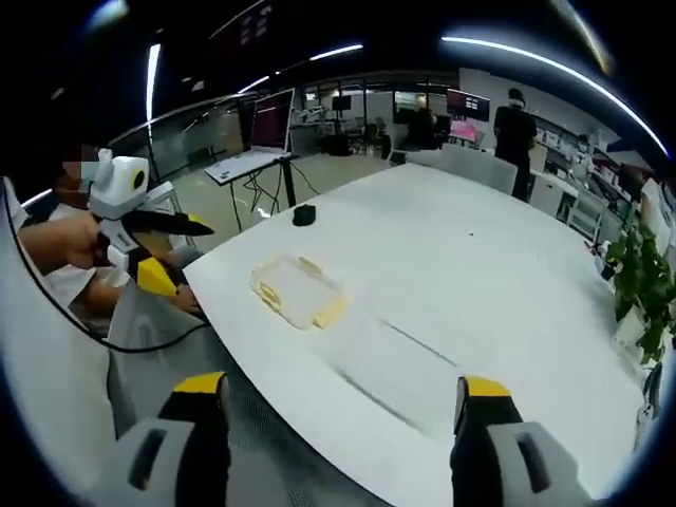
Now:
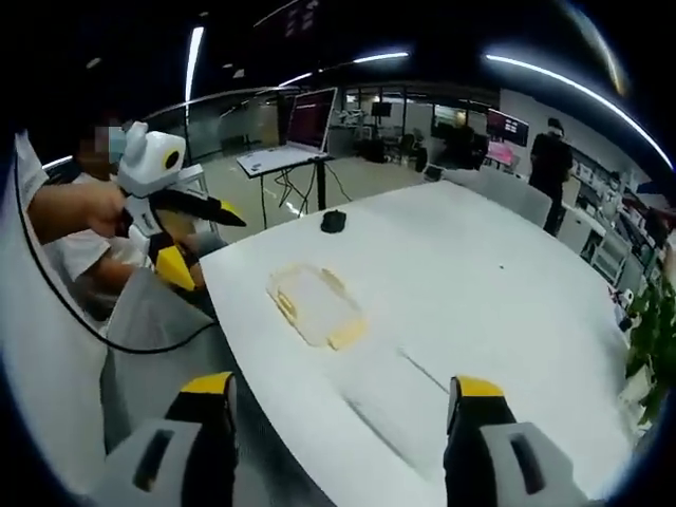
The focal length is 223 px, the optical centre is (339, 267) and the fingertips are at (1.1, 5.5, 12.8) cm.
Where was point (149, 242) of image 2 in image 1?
[128, 257]
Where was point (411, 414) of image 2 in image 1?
[404, 377]
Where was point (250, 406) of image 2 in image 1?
[249, 394]
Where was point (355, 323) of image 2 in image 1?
[335, 302]
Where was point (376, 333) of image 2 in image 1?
[358, 308]
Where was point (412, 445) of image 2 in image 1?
[411, 406]
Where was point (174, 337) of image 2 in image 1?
[166, 339]
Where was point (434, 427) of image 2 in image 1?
[430, 386]
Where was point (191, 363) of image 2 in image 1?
[185, 362]
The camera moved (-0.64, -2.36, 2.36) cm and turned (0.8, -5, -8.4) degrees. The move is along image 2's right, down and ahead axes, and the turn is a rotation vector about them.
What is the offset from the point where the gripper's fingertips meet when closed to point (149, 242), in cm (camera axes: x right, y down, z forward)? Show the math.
In image 1: (128, 257)
Lens distortion: too large to triangulate
Depth by eye: about 15.9 cm
Right of the camera: about -18.7 cm
Down from the camera: about -2.5 cm
Offset = (right, down, depth) - fingertips = (-18.7, -2.5, 15.9) - (1.1, 5.5, 12.8) = (-19.8, -8.0, 3.1) cm
Between the fingers? no
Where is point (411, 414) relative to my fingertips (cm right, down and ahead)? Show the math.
In image 1: (404, 377)
Lens distortion: too large to triangulate
Depth by eye: about 23.0 cm
Right of the camera: about 9.2 cm
Down from the camera: about 18.8 cm
Offset = (right, down, depth) - fingertips = (9.2, 18.8, 23.0) - (1.1, 5.5, 12.8) = (8.1, 13.3, 10.2) cm
Between the fingers? no
